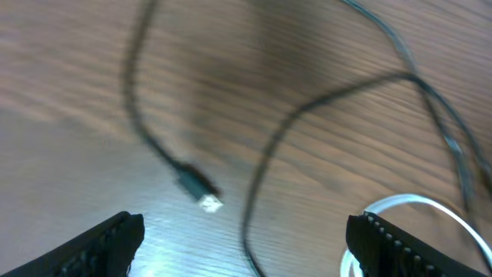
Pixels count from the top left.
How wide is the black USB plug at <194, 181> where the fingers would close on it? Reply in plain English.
In reality, the black USB plug at <194, 181> is 1.8 cm wide.
